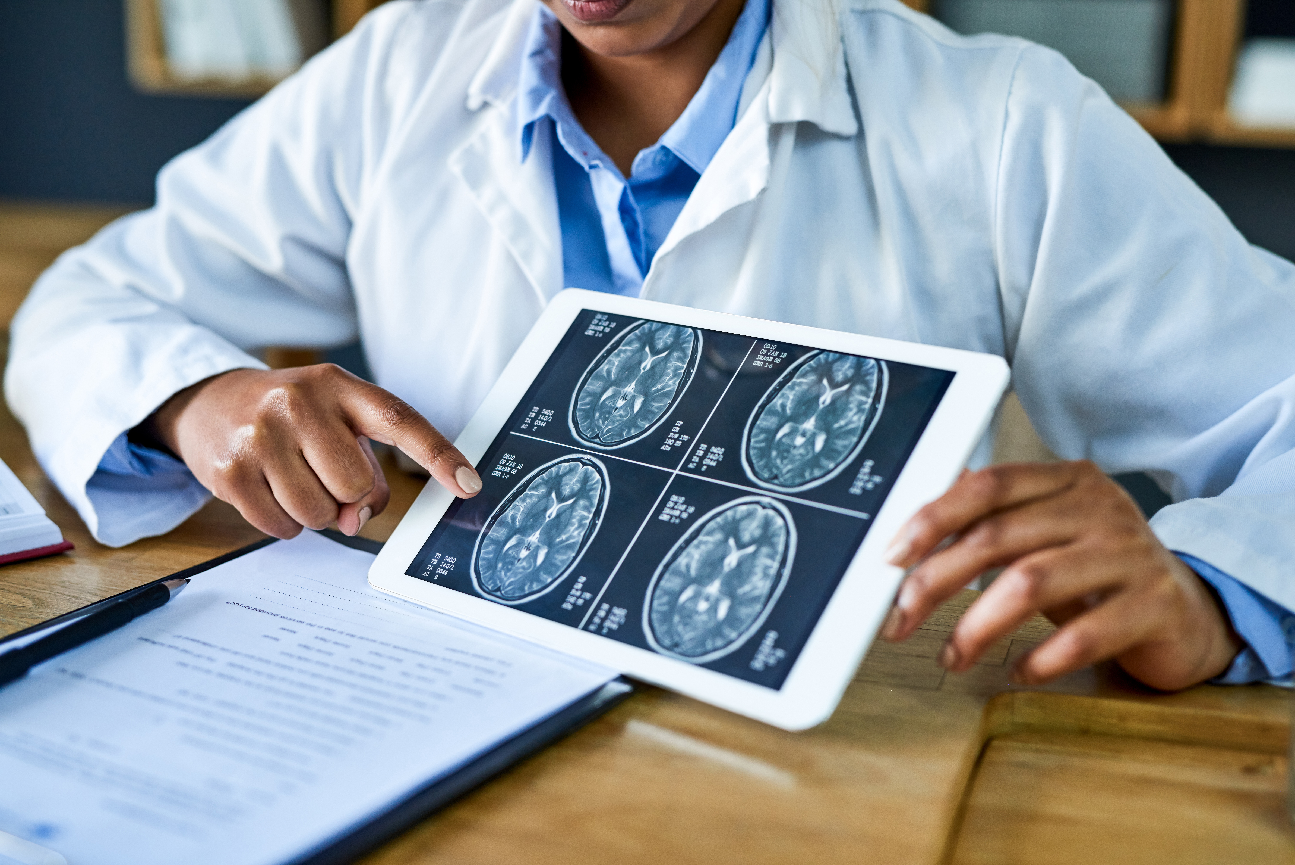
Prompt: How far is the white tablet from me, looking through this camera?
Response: 26.9 inches

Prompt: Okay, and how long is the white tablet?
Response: 10.4 inches

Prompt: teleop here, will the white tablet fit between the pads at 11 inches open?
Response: yes

